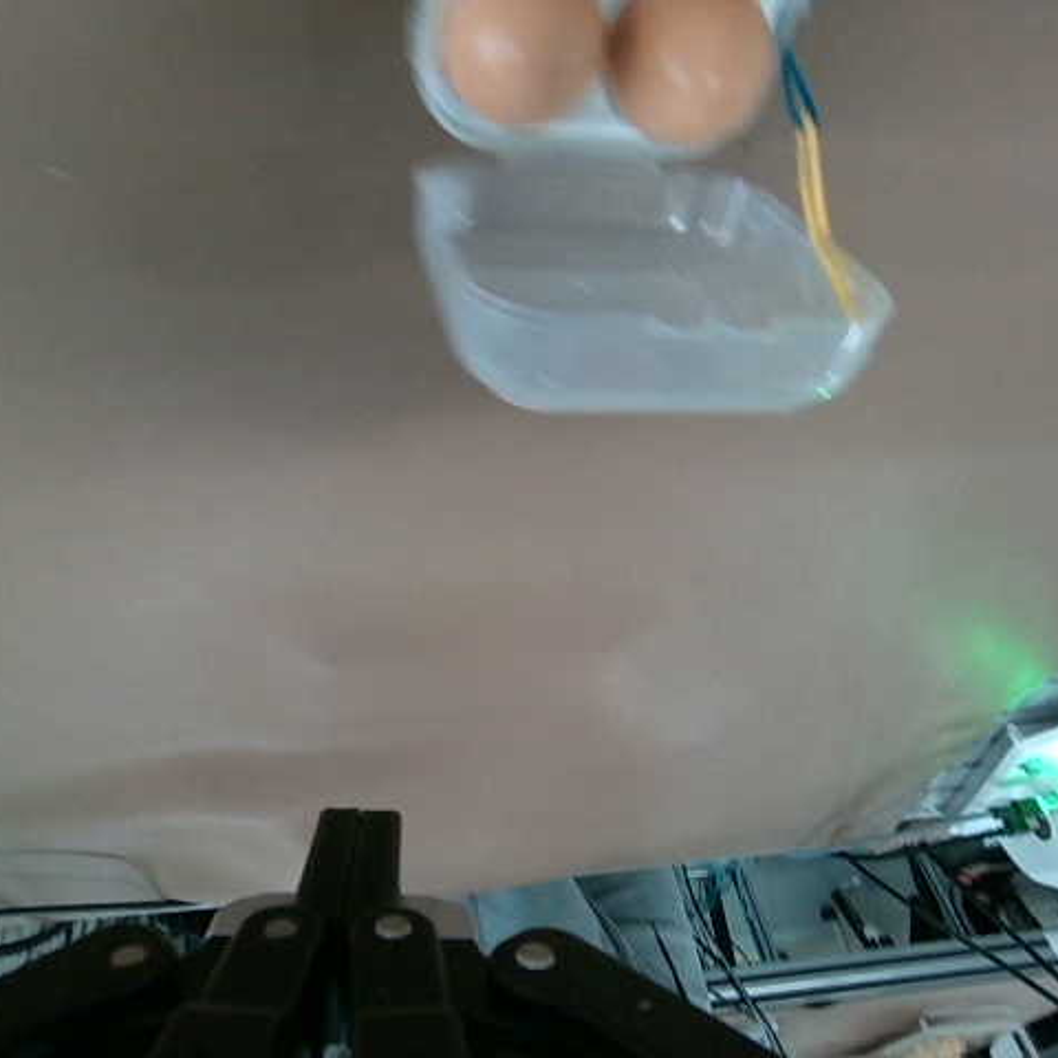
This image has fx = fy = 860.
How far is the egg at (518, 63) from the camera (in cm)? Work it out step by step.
Actual size ≈ 4.3 cm
Edges: (441, 63), (605, 63)
Size in the image = 605 − 441 = 164 px
Distance from the camera = focal length × actual size / size in the image = 860 × 4.3 / 164 = 22.5 cm
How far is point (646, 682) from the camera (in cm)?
53.8
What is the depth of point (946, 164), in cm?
30.4
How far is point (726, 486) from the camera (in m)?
0.414
